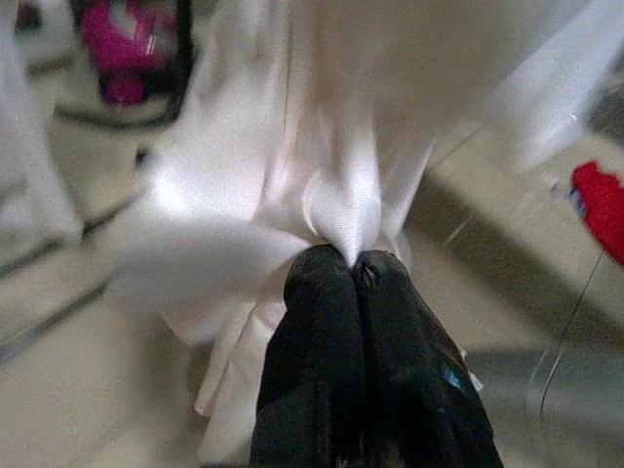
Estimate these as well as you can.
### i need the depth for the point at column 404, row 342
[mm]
62

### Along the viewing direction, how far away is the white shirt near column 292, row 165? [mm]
121

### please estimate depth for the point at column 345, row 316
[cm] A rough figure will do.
7

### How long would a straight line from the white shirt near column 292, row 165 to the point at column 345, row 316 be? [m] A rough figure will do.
0.07

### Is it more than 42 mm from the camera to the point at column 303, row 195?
yes

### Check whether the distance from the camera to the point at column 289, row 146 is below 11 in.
yes

